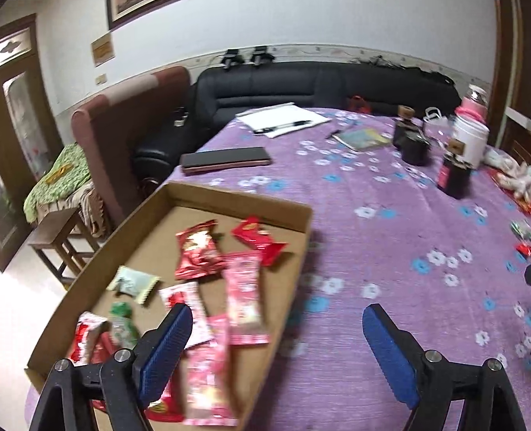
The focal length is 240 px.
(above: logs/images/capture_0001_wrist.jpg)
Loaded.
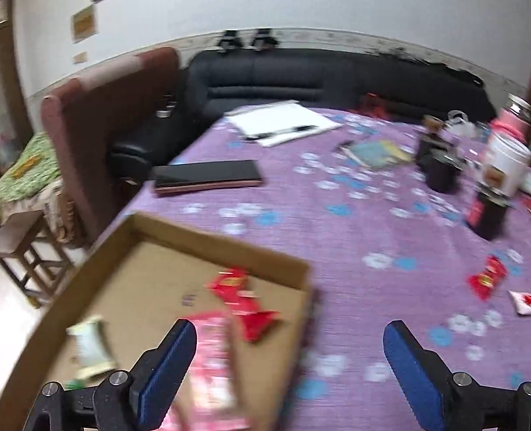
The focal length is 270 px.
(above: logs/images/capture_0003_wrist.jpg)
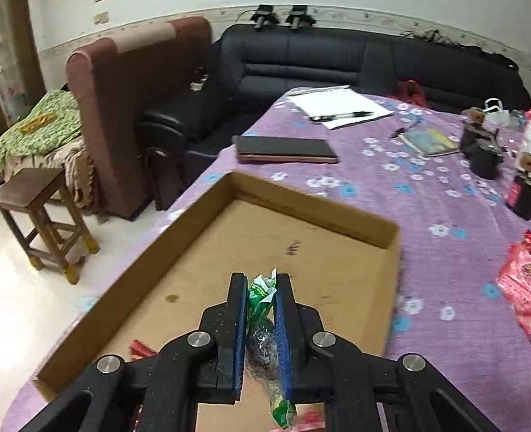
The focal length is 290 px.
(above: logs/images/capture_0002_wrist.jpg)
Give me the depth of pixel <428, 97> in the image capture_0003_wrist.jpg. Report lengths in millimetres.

1164 millimetres

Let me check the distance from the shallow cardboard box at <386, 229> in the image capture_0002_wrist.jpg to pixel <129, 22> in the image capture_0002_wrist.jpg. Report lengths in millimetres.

2348 millimetres

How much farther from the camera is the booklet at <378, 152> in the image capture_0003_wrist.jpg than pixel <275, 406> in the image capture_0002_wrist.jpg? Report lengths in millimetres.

349 millimetres

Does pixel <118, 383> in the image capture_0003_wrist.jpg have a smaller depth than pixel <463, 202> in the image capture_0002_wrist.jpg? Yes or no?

Yes

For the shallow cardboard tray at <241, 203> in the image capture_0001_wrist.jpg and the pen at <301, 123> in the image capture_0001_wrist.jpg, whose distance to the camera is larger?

The pen

